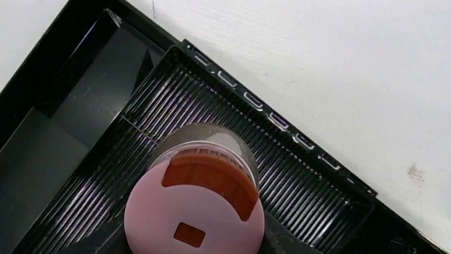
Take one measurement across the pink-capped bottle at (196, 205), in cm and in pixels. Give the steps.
Real span ≈ 4.3 cm
Edge pixels: (143, 175), (260, 242)
Span in pixels = √((260 − 143)² + (242 − 175)²) = 135 px
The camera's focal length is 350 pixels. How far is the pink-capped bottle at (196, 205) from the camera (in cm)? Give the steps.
Depth = focal length × real span ÷ span in pixels = 350 × 4.3 ÷ 135 = 11.1 cm
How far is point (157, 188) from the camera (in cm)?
11.0
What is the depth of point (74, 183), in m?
0.301
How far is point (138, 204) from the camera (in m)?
0.111
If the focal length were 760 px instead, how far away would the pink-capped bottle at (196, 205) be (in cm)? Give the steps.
Depth = focal length × real span ÷ span in pixels = 760 × 4.3 ÷ 135 = 24.2 cm
